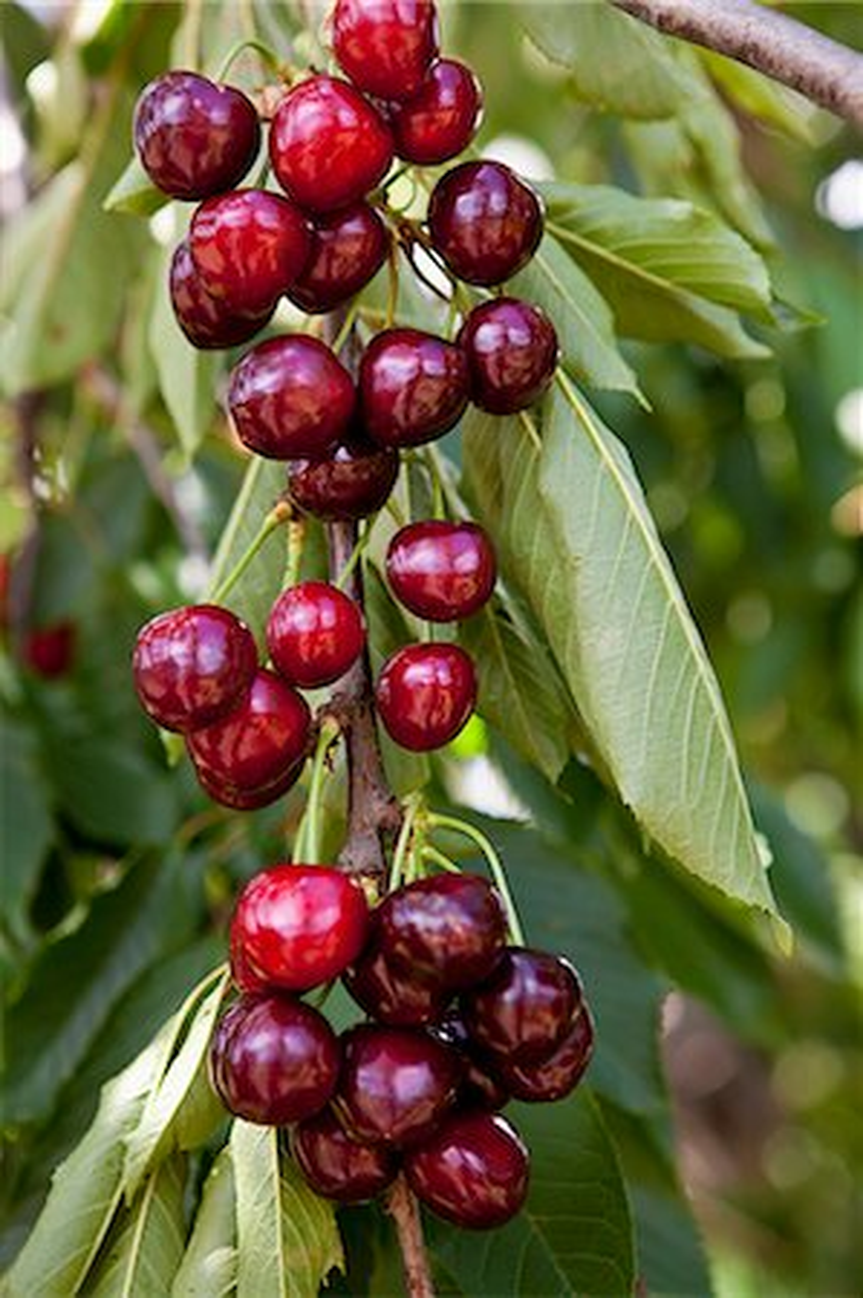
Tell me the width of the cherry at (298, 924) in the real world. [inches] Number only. 0.9
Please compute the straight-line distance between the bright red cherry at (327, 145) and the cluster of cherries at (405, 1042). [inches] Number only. 6.4
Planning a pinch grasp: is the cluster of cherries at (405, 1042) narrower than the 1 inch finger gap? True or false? False.
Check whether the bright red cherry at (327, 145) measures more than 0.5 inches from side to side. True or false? True.
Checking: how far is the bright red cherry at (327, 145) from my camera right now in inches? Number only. 21.2
